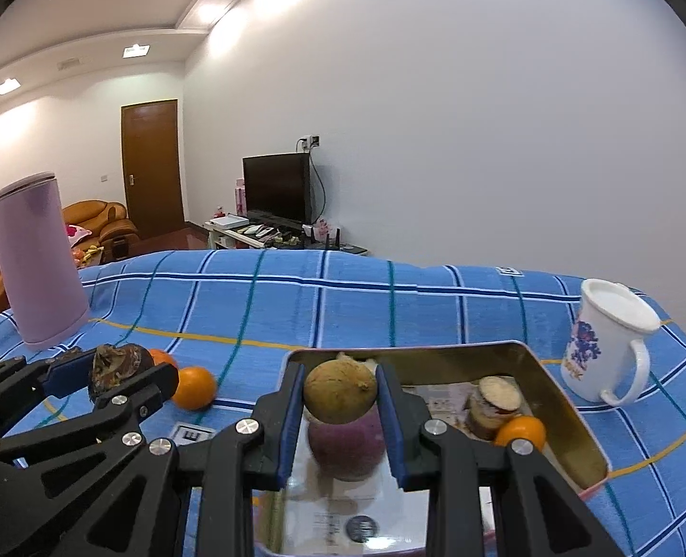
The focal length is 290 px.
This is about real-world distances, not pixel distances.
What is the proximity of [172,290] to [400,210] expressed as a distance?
1.266 meters

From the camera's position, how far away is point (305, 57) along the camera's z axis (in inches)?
61.09

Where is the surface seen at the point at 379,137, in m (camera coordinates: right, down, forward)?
(0.188, -0.733, 1.386)

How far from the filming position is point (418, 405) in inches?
3.54

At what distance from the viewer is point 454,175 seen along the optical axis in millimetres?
1174

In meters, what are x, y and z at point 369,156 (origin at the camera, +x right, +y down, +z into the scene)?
(0.141, -0.654, 1.467)

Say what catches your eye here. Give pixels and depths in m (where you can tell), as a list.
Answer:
- open tin box (568,416): 0.141 m
- purple fruit (346,444): 0.137 m
- mangosteen (120,360): 0.110 m
- white flowered mug (607,343)
- tan round fruit (341,391): 0.102 m

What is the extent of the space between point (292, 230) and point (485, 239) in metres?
1.135

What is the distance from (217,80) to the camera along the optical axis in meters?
2.450

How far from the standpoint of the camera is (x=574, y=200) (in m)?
0.820

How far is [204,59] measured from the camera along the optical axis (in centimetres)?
260.7

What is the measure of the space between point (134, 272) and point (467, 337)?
1.451 ft

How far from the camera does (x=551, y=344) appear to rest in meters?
0.268

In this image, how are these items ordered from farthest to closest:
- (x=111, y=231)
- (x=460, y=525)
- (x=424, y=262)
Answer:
(x=111, y=231) → (x=424, y=262) → (x=460, y=525)

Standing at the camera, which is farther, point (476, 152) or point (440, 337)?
point (476, 152)

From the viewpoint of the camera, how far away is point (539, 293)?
29.6 cm

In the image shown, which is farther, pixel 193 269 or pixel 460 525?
pixel 193 269

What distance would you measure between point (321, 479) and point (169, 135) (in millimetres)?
4735
